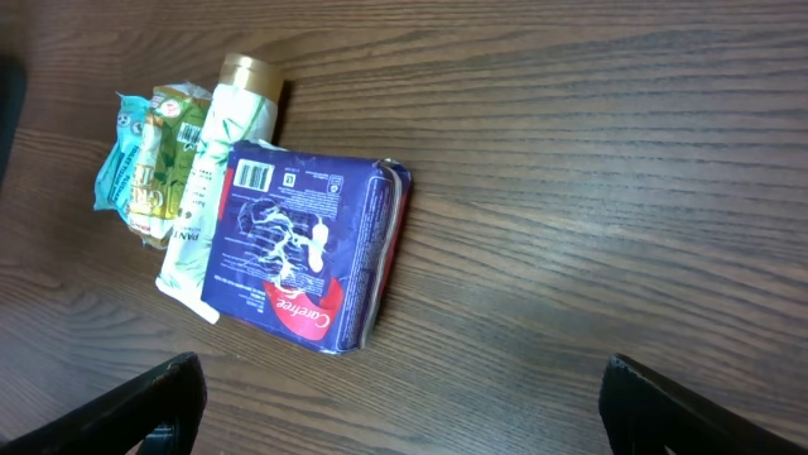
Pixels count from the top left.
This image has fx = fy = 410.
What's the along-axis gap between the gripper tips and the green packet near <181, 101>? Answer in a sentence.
The approach-axis offset between the TCP and the green packet near <181, 101> is 0.266 m.
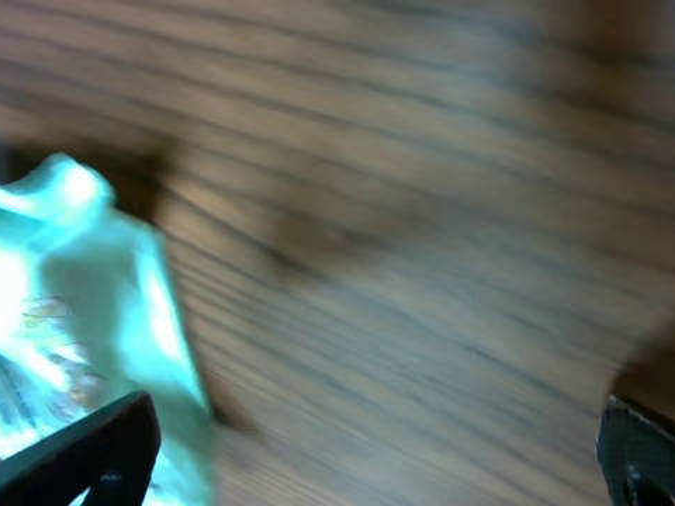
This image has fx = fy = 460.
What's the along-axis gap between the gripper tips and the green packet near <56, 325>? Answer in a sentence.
The approach-axis offset between the TCP and the green packet near <56, 325> is 0.021 m.
